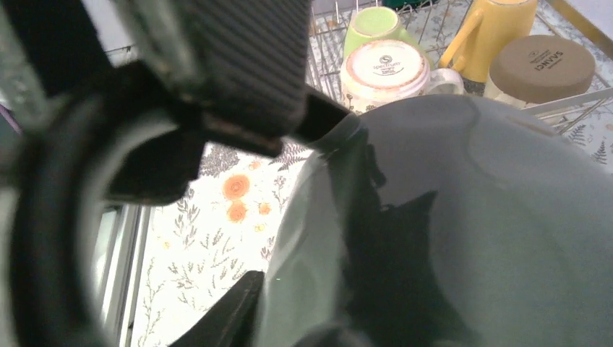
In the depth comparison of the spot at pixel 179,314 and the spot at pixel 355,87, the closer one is the spot at pixel 355,87.
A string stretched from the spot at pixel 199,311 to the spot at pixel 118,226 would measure 18.3 cm.
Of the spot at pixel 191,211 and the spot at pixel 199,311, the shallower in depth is the spot at pixel 199,311.
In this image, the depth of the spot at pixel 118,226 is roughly 43.3 cm.
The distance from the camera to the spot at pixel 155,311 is 36.2 cm.
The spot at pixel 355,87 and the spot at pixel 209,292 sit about 28.2 cm from each other.
